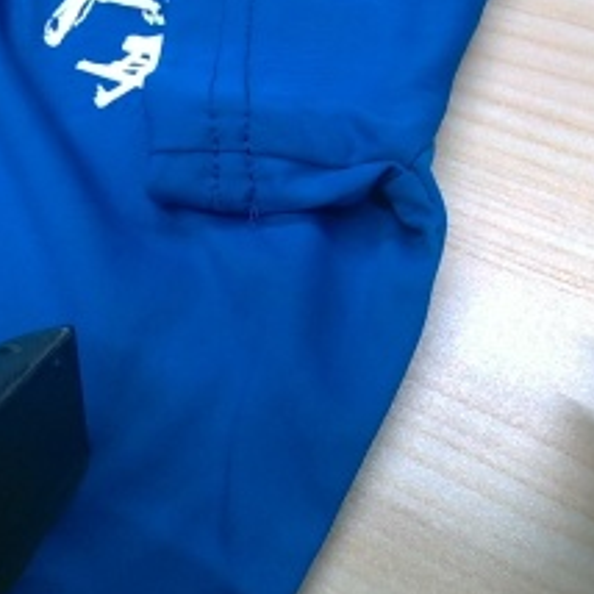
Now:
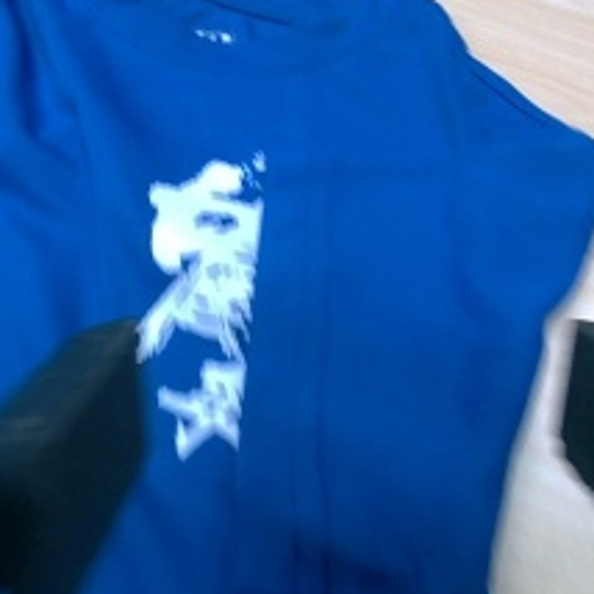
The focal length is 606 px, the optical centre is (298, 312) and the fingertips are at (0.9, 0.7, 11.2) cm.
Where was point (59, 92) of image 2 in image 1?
out of view
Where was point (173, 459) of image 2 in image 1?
[91, 109]
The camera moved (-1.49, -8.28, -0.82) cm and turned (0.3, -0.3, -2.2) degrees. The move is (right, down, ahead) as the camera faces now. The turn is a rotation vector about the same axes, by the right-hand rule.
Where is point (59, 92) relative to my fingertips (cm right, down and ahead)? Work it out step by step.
In image 1: out of view, so can't triangulate
Estimated depth: about 20.7 cm
Right of the camera = (x - centre x) * depth / focal length = (59 - 298) * 20.7 / 606 = -8.2 cm
Down from the camera = (y - centre y) * depth / focal length = (92 - 312) * 20.7 / 606 = -7.5 cm
From the fingertips = (right, down, depth) - fingertips = (-8.2, -7.5, 20.7) - (0.9, 0.7, 11.2) = (-9.1, -8.2, 9.5) cm
If I closed now, would that point be between the fingertips? no
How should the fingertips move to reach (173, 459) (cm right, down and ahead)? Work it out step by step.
In image 1: (91, 109)
Lens distortion: small
Corrected for the turn = (91, 109) rotated by (-0.3, 0.3, 2.2) degrees = (103, 105)
Parallax in y = 105 - 459 = -354 px
Pixels from centre = 105 - 312 = -207 px
Depth = (focal length * move down - pixels from centre * move ahead) / parallax = (606 * (-8.28) - (-207) * (-0.82)) / (-354) = (-5017.68 - 169.74) / (-354) = -5187.42 / (-354) = 14.7 cm
Right of the camera = (x - centre x) * depth / focal length = (173 - 298) * 14.7 / 606 = -3.0 cm
Down from the camera = (y - centre y) * depth / focal length = (459 - 312) * 14.7 / 606 = 3.6 cm
From the fingertips = (right, down, depth) - fingertips = (-3.0, 3.6, 14.7) - (0.9, 0.7, 11.2) = (-3.9, 2.9, 3.5) cm
If I closed now, would that point be between the fingertips? no
